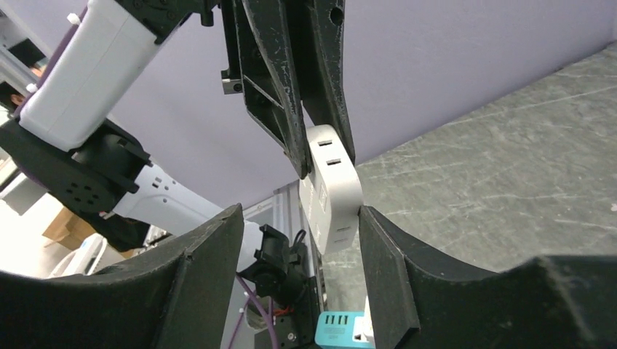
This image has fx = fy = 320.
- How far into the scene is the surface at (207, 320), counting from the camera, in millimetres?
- Around 96 mm.
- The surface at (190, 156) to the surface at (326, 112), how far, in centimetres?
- I get 62.5 cm.
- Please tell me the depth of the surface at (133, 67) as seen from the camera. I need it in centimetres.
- It's about 28.0 cm away.
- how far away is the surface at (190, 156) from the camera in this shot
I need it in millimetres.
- That's 723 mm.
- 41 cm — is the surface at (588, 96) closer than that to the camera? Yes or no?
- No.
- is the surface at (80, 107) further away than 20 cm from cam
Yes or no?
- Yes.
